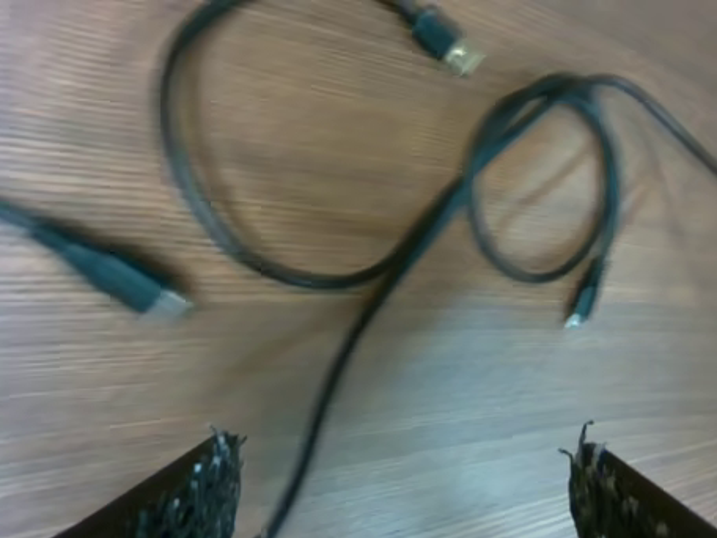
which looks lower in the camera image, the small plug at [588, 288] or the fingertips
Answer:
In the camera image, the fingertips appear lower than the small plug at [588, 288].
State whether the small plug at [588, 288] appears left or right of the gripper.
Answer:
The lateral correction needed for the small plug at [588, 288] is to the right.
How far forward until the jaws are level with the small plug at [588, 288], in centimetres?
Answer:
In the gripper's forward direction, the gap from the tips to the small plug at [588, 288] measures 20.7 cm.
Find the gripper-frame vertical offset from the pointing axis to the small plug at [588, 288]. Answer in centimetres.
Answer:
The gripper's vertical error to the small plug at [588, 288], expressed in its own frame, is 6.6 cm down.
